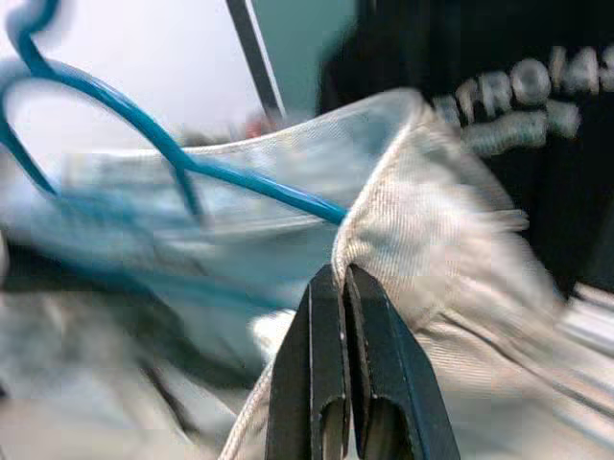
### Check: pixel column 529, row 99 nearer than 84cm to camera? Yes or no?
Yes

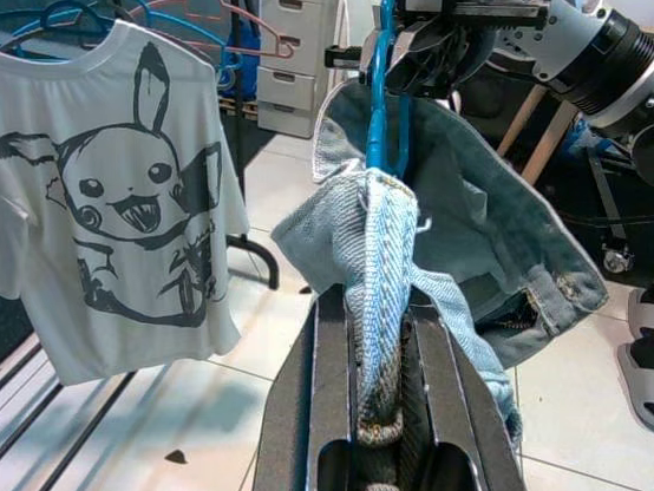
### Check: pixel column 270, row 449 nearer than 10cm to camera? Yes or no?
Yes

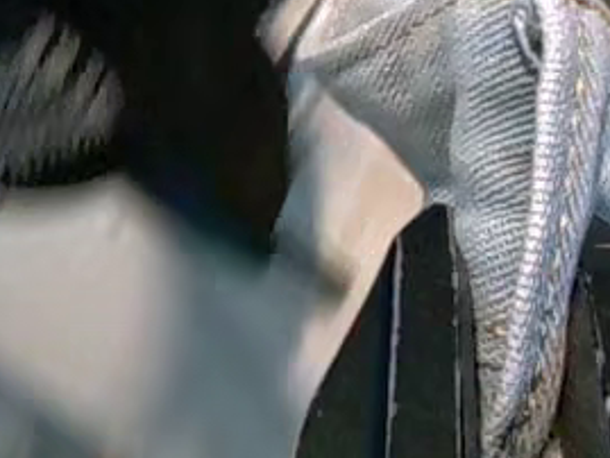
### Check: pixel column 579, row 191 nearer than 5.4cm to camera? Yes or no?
No

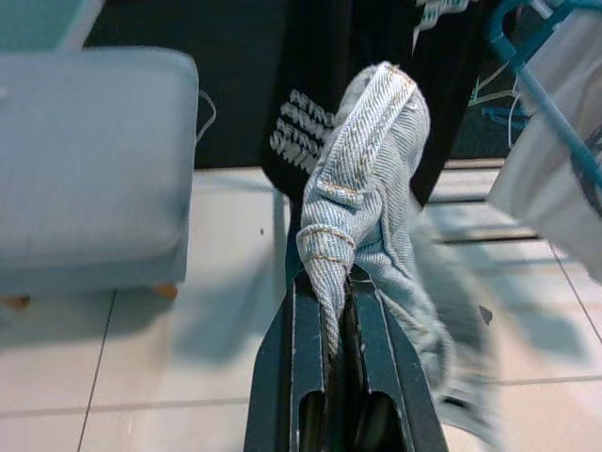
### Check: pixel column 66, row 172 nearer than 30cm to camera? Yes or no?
No

